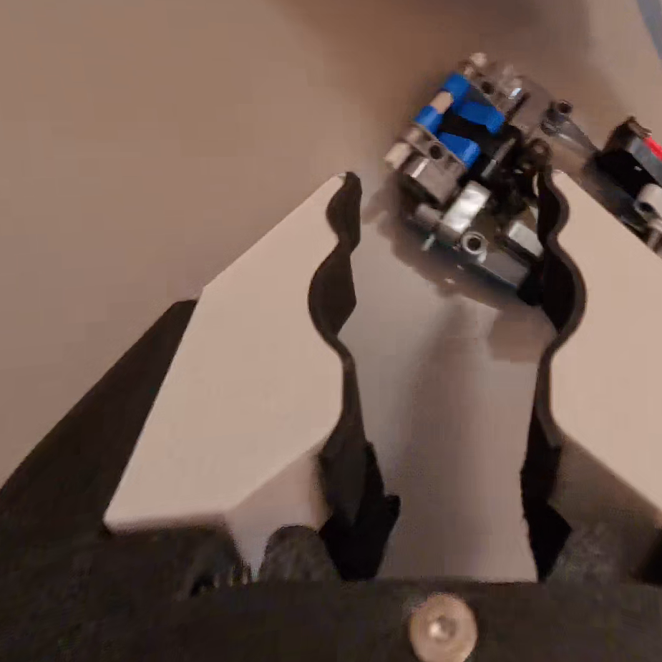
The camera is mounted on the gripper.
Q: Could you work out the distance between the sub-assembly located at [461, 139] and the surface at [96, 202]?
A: About 10.9 cm
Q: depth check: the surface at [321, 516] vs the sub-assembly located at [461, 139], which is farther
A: The sub-assembly located at [461, 139]
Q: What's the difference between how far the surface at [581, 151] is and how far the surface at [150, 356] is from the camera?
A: About 9.6 cm
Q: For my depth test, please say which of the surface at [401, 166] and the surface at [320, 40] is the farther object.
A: The surface at [320, 40]
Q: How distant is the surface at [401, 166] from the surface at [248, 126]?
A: About 5.4 cm
